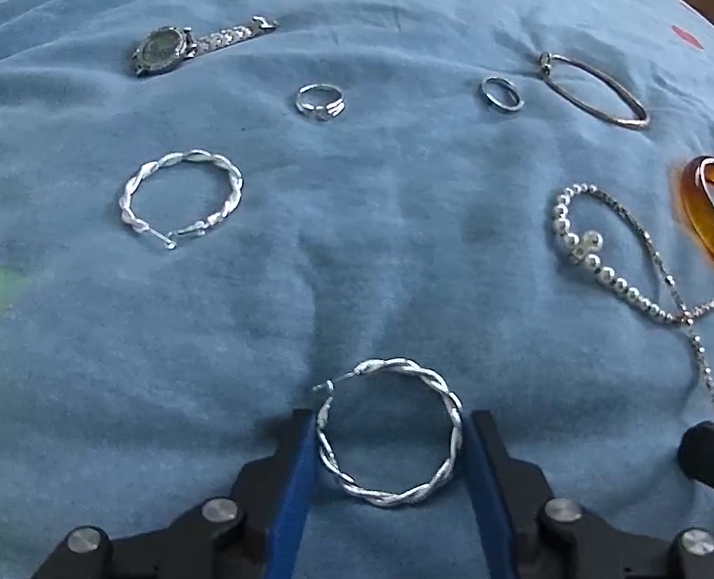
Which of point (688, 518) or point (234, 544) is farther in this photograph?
point (688, 518)

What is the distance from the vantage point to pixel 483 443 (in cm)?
9.8

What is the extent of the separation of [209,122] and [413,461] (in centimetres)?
13.2

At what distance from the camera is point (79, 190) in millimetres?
133

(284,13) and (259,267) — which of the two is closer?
(259,267)

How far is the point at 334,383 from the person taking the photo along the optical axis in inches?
4.53

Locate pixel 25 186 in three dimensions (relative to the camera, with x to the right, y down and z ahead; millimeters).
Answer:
(-117, -37, 131)

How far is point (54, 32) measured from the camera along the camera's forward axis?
0.181 m

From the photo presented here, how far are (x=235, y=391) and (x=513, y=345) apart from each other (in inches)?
2.99

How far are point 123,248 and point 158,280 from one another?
1.7 cm

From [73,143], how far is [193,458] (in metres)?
0.122

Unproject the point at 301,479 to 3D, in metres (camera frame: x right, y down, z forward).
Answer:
(-0.012, 0.040, 0.092)

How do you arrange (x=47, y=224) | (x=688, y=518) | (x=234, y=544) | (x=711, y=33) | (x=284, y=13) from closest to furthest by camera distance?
(x=234, y=544) < (x=688, y=518) < (x=47, y=224) < (x=284, y=13) < (x=711, y=33)

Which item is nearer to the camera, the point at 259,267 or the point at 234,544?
the point at 234,544

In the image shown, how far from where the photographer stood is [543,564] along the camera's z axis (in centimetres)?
6.4

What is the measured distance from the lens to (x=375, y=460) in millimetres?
107

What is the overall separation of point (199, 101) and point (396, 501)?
5.98 inches

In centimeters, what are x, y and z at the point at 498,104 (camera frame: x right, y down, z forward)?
(5.9, -7.9, 18.0)

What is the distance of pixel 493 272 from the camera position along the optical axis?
0.136 m

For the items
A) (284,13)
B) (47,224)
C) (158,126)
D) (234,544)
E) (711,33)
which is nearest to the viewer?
(234,544)

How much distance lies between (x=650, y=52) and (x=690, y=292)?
25.4cm

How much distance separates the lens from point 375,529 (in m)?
0.098

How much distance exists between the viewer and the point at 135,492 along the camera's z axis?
9.3 cm
